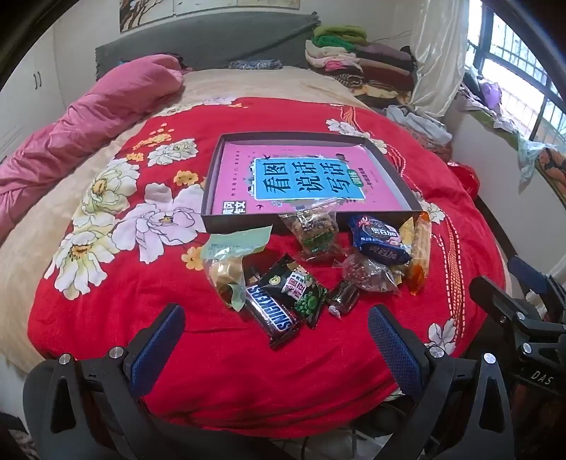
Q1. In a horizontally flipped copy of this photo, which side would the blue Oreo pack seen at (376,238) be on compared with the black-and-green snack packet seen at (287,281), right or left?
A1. Left.

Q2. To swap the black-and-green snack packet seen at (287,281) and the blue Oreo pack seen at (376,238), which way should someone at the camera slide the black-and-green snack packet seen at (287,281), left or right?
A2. Right.

